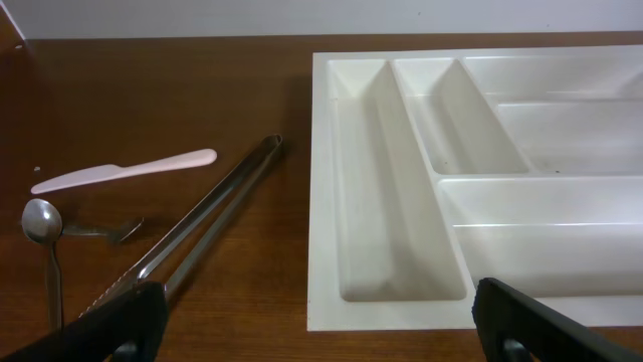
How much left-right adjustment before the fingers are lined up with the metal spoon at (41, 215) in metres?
left: 0.232 metres
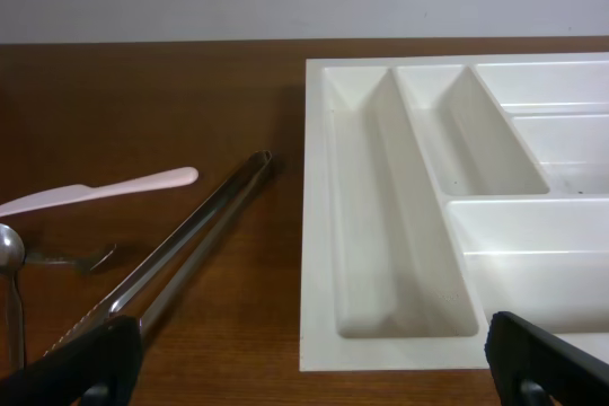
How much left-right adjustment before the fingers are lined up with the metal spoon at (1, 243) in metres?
left: 0.232 metres
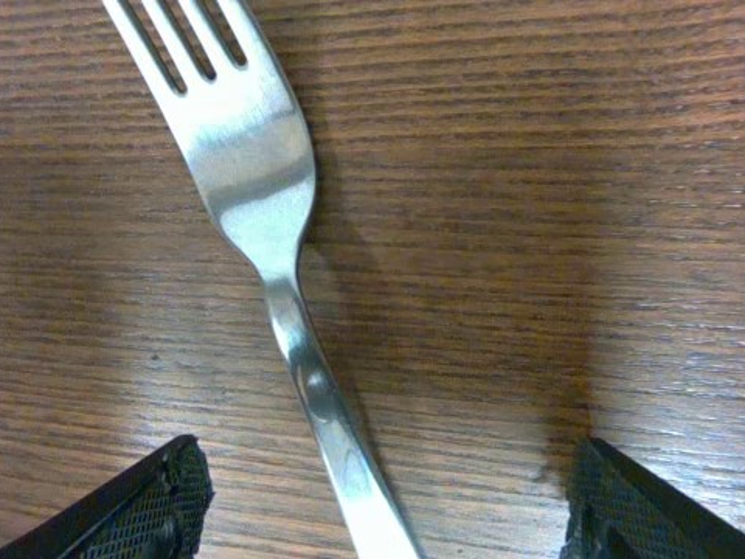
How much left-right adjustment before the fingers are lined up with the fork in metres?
left: 0.029 metres
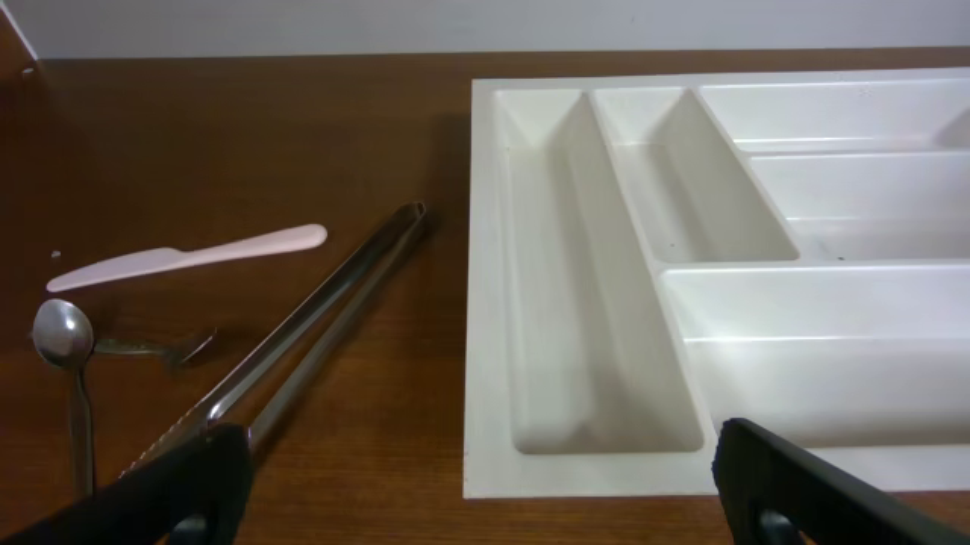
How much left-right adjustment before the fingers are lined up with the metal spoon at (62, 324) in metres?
left: 0.232 metres
